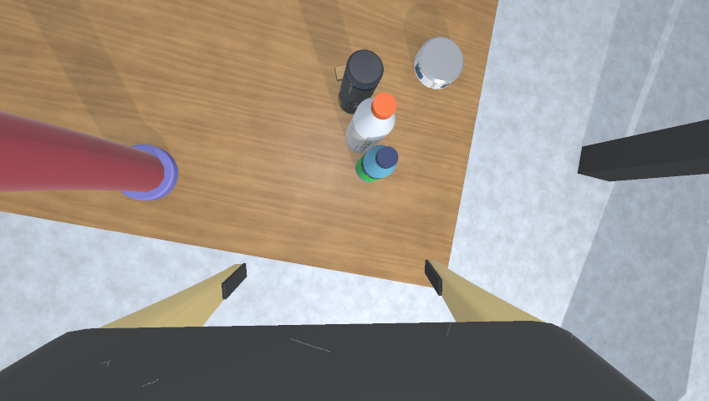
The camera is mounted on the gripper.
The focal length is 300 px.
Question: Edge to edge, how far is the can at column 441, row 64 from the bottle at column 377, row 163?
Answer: 0.164 m.

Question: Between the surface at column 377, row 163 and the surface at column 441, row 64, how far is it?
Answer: 0.253 m.

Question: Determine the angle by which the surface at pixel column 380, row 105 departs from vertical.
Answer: 90 deg.

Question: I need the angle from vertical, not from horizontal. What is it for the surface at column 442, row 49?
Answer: 90 deg.

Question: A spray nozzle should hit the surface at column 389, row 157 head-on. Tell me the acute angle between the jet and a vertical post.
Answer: 0 deg.

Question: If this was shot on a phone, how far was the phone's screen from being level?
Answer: 8 deg.

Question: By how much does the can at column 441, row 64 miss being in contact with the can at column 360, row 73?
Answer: 0.103 m.

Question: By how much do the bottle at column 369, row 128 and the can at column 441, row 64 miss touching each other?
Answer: 0.126 m.

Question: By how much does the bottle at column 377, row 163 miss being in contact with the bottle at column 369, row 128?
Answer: 0.005 m.

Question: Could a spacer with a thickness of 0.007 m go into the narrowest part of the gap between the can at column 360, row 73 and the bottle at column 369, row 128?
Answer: Yes.

